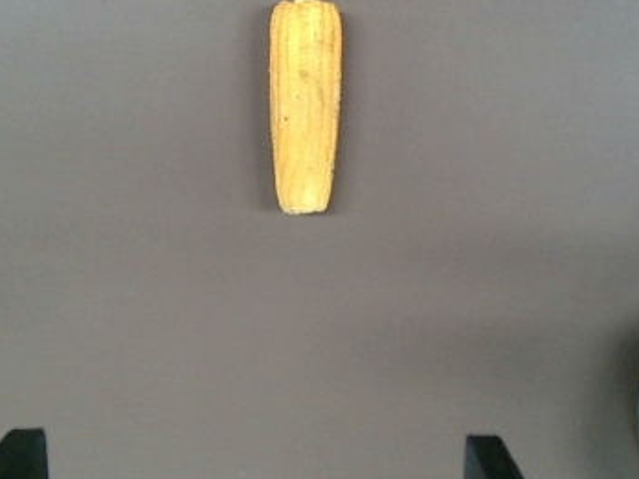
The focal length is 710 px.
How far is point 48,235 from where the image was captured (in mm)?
555

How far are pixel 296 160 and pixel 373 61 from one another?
0.331 feet

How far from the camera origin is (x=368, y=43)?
52.9cm

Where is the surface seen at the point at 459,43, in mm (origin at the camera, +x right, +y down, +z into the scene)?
(106, -149, 531)

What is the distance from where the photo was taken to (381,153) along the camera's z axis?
549 mm

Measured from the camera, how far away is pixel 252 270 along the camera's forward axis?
1.861 feet

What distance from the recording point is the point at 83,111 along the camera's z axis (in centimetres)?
53.3

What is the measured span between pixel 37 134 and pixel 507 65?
0.363m

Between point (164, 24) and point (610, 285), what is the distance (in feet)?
1.340

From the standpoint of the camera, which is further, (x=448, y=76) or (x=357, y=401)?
(x=357, y=401)

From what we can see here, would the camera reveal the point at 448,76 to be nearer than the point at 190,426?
Yes

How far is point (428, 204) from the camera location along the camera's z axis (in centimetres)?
56.0

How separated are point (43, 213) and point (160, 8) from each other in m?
0.184

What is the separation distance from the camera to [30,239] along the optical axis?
0.555 metres

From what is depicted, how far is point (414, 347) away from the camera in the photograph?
1.929ft

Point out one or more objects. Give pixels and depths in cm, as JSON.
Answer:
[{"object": "corn", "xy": [305, 107], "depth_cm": 49.7}]

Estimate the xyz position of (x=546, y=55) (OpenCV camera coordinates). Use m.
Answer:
(0.173, -0.141, 0.536)
